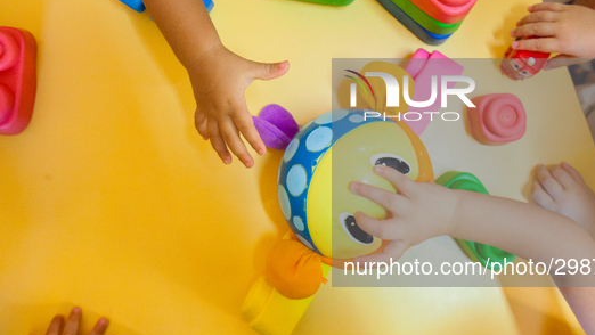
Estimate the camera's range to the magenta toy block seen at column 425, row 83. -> About 0.382 meters
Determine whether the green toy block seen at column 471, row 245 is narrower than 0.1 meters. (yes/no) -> Yes
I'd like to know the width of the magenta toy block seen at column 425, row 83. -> About 0.046 meters
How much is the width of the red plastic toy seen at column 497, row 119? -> About 0.052 meters
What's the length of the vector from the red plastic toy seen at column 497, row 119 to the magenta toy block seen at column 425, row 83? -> About 0.074 meters
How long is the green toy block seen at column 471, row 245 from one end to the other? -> About 0.094 meters
